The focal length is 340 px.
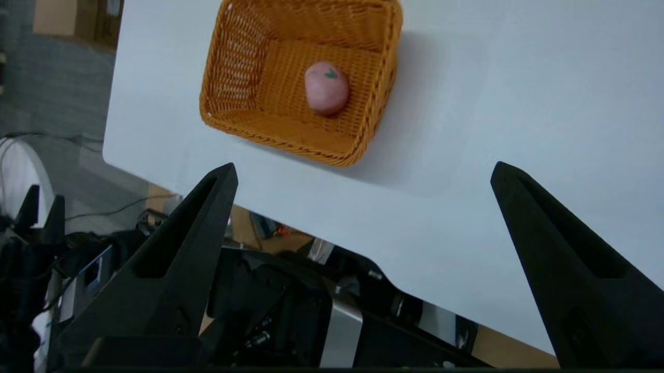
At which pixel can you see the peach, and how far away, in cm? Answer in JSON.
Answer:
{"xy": [325, 88], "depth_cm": 39.9}

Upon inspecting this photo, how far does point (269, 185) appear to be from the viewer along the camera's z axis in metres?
0.489

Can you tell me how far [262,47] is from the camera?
0.475 meters

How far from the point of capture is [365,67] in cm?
42.4

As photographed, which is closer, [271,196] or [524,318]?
[524,318]

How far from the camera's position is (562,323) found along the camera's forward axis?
0.275ft

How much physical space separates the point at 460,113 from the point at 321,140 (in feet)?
0.545

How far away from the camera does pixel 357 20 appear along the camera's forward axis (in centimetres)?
37.3

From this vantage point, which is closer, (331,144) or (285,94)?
(331,144)

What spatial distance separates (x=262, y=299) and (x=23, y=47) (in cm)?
240.2

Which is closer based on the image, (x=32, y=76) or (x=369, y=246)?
(x=369, y=246)

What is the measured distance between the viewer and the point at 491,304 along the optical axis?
37.6cm

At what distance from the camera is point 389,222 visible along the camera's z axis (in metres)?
0.421

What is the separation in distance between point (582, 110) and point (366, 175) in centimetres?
24.2

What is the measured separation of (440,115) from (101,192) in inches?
69.24

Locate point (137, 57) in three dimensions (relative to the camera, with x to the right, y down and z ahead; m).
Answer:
(-0.300, -0.257, 0.591)

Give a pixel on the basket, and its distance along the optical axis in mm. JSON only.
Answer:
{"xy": [249, 67], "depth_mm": 468}

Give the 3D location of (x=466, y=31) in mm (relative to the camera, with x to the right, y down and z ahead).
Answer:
(191, -194, 373)

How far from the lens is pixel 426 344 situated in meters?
0.404
